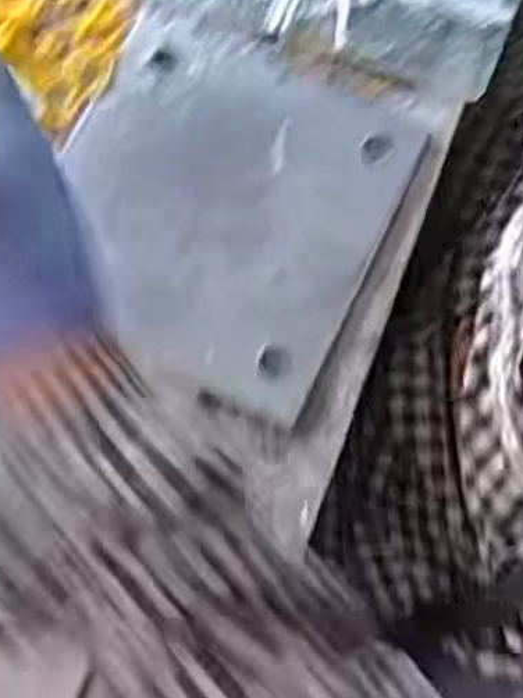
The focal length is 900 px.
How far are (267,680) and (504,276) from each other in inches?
11.43

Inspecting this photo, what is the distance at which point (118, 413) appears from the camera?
289mm

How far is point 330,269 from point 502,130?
18.2 cm

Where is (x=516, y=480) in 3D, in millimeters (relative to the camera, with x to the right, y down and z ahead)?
(133, 68, 470)

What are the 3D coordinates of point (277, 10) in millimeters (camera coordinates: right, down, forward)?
(10, -207, 538)

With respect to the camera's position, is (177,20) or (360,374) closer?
(360,374)

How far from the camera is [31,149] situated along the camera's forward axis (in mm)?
315

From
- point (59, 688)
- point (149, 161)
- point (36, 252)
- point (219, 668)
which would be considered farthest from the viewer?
point (149, 161)

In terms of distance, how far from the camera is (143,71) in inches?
20.87

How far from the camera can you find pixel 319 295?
0.495 meters

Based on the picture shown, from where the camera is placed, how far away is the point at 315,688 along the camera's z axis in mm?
277

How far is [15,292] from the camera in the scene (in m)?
0.300

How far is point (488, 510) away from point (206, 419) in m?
0.159

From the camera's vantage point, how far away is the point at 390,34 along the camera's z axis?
528 millimetres

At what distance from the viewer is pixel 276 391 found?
19.23 inches

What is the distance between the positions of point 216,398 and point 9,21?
0.271 metres

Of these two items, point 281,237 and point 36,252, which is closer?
point 36,252

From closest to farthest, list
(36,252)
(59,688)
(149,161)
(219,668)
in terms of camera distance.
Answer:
(219,668) → (36,252) → (59,688) → (149,161)

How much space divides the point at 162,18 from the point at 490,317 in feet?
0.891

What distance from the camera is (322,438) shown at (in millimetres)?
486

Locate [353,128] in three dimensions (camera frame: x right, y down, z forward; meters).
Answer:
(0.054, -0.129, 0.519)

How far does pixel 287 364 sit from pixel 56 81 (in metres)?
0.222

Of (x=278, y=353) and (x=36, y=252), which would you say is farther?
(x=278, y=353)
